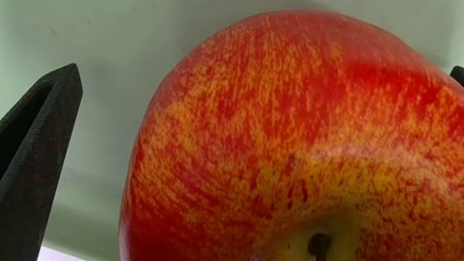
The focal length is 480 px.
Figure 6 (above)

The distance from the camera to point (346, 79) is 7.4 centimeters.
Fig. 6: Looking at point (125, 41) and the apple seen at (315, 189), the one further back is point (125, 41).
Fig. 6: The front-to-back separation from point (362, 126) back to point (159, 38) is 6.1 centimeters.
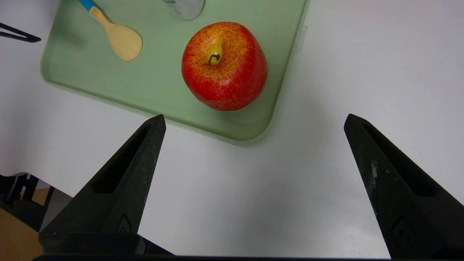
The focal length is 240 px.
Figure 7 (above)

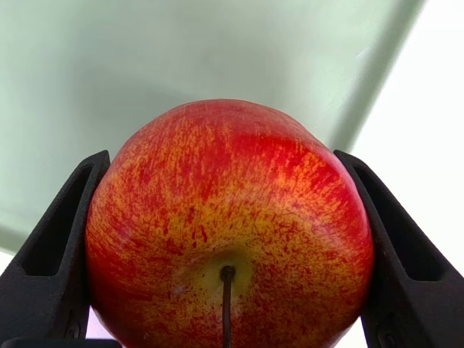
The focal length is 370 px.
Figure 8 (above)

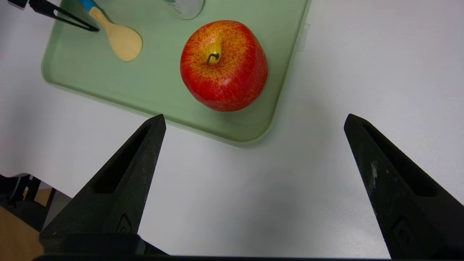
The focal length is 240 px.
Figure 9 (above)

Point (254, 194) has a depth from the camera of 23.9 centimeters.
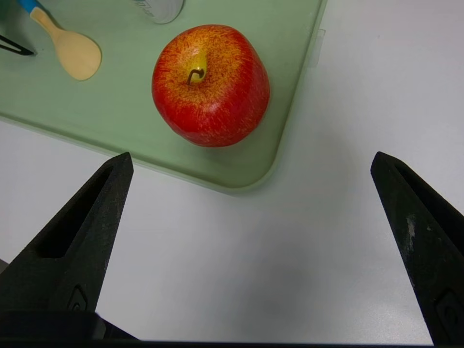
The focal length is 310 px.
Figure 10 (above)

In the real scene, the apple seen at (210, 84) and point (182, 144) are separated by 9.0 centimeters, point to point.
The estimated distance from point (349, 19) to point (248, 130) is 11.7 centimeters.
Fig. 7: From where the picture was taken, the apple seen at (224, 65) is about 19.4 centimeters away.
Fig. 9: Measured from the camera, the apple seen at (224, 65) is 18.9 centimeters away.
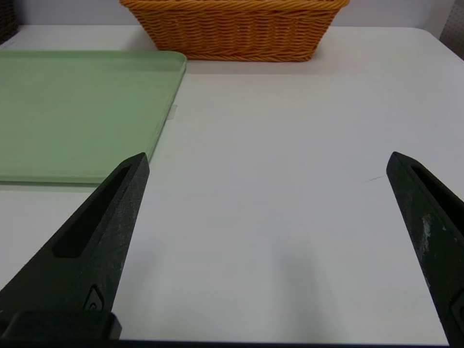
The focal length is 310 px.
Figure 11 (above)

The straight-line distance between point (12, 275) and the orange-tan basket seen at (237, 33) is 36.1 centimeters.
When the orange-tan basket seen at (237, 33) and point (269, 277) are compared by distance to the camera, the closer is point (269, 277).
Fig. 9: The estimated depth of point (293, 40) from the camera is 24.2 centimeters.
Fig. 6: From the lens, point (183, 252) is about 7.9 centimeters away.
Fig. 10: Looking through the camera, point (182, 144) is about 26.7 centimeters away.
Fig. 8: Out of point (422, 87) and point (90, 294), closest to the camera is point (90, 294).
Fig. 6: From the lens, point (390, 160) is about 7.4 centimeters away.
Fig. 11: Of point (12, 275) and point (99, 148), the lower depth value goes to point (12, 275).
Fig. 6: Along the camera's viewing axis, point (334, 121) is 7.2 centimeters out.
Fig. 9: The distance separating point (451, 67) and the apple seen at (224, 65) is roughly 19.1 centimeters.
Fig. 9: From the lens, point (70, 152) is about 33.8 centimeters away.
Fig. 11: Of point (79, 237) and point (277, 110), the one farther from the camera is point (277, 110).
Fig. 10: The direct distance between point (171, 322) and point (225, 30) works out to 22.3 centimeters.
